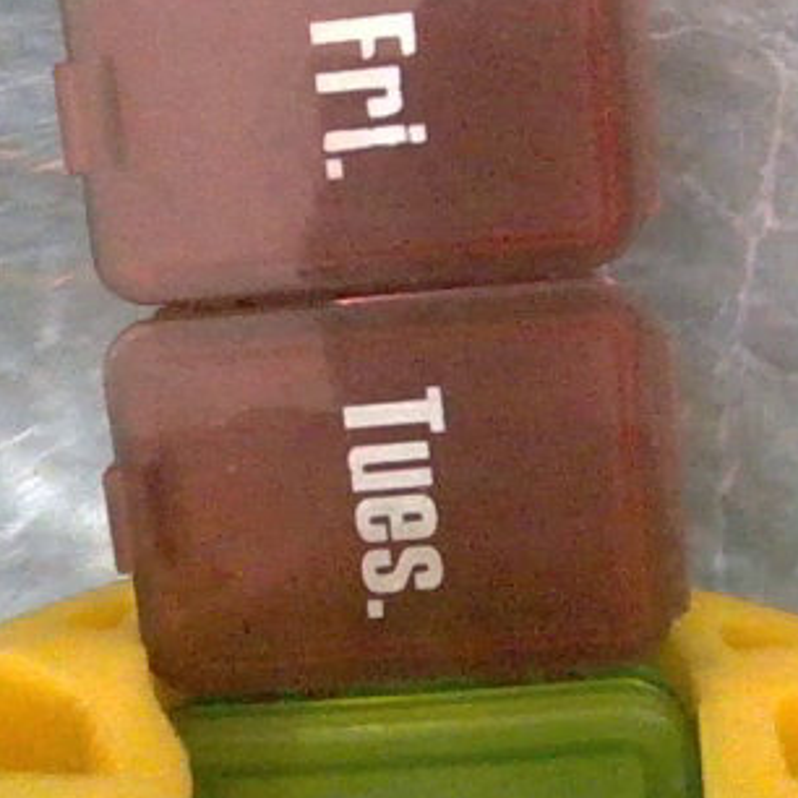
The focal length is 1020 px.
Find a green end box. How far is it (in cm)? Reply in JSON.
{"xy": [535, 781], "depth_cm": 7.0}
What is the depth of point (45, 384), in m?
0.116
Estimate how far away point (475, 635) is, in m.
0.071
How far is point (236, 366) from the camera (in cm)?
7.1
